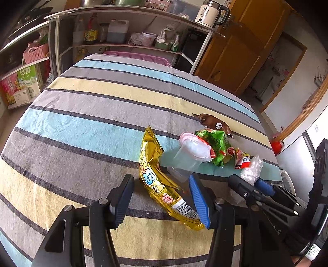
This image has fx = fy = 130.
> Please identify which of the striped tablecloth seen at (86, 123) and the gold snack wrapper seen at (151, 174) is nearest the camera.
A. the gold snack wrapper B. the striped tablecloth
A.
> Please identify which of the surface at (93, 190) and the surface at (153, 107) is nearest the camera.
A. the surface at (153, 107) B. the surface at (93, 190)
B.
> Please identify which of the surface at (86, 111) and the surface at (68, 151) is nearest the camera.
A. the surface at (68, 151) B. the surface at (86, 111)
A.
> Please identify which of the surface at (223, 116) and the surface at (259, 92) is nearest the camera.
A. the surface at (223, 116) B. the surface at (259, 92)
A.
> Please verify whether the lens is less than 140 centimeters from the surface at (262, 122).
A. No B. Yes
A.
